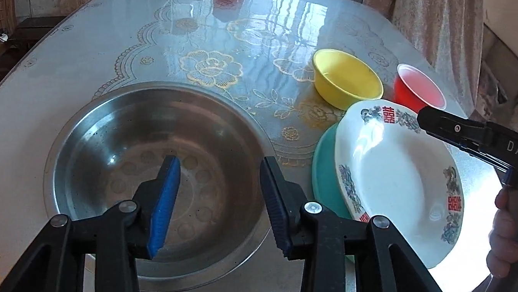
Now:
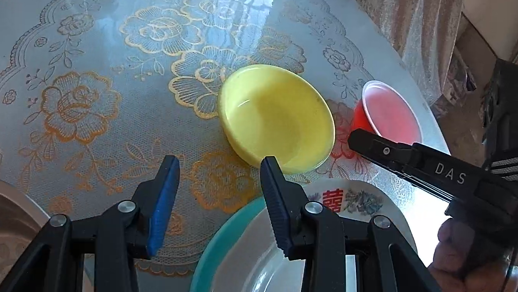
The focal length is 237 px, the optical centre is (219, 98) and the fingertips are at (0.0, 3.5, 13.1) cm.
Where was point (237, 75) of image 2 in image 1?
[320, 52]
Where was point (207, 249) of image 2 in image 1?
[317, 149]
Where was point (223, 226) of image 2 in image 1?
[322, 137]
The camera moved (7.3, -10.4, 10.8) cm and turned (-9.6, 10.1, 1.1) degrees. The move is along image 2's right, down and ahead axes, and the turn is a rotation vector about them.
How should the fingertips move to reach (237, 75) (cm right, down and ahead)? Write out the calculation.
Match in image 1: (320, 52)
Lens distortion: too large to triangulate
Estimated depth ≈ 22.0 cm
Right of the camera = (x − centre x) × depth ÷ focal length = (237 − 219) × 22.0 ÷ 237 = 1.7 cm
Down from the camera = (y − centre y) × depth ÷ focal length = (75 − 98) × 22.0 ÷ 237 = -2.1 cm
Offset = (right, down, depth) − fingertips = (1.7, -2.1, 22.0) − (0.0, 3.5, 13.1) = (1.7, -5.6, 8.9) cm
If I closed now, would that point be between the fingertips? no
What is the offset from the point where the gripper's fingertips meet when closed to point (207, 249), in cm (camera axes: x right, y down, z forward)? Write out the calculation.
Match in image 1: (317, 149)
Lens distortion: too large to triangulate
Estimated depth ≈ 14.7 cm
Right of the camera ≈ -0.8 cm
Down from the camera ≈ 10.9 cm
Offset = (right, down, depth) − fingertips = (-0.8, 10.9, 14.7) − (0.0, 3.5, 13.1) = (-0.8, 7.4, 1.6) cm
If I closed now, would that point be between the fingertips? no
